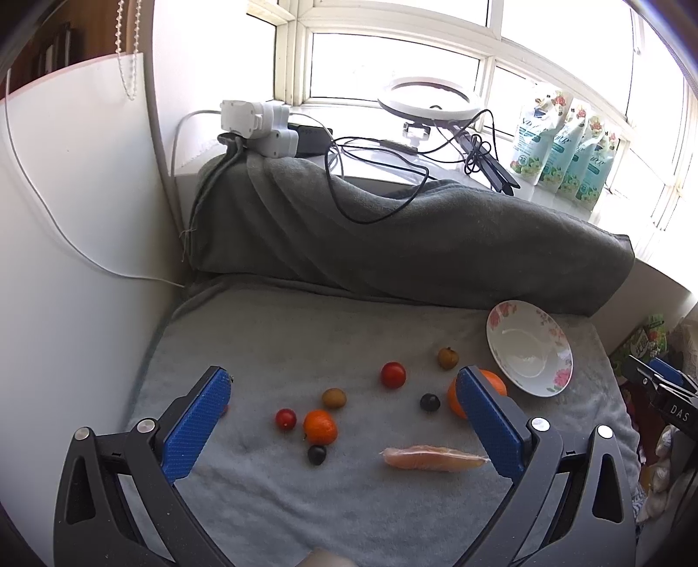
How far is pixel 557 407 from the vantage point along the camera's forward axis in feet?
0.937

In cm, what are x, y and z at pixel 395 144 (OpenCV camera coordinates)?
(8.9, -25.4, 41.3)

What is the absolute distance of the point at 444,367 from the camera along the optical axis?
336 mm

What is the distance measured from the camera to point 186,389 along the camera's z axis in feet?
0.951

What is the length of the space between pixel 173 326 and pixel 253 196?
23.1 cm

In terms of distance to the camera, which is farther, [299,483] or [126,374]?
[126,374]

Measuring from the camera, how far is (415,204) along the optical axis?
287 millimetres

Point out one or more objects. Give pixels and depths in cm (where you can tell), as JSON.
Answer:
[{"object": "small mandarin", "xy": [321, 426], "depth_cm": 25.2}, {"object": "ring light", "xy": [430, 98]}, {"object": "peeled pomelo segment", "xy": [434, 458], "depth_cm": 23.1}, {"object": "white floral plate", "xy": [554, 336], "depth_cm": 35.5}]

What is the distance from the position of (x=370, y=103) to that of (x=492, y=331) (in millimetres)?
915

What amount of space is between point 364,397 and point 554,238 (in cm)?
35.9

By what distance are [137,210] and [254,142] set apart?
0.185 m

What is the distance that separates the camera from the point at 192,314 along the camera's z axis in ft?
1.214

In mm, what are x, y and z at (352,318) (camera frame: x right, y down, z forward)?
(13, 43, 394)

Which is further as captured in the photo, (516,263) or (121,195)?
(516,263)

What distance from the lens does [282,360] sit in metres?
0.338

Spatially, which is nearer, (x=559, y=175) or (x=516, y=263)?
(x=516, y=263)

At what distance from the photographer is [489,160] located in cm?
34.6

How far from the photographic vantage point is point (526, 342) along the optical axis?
36.9 cm
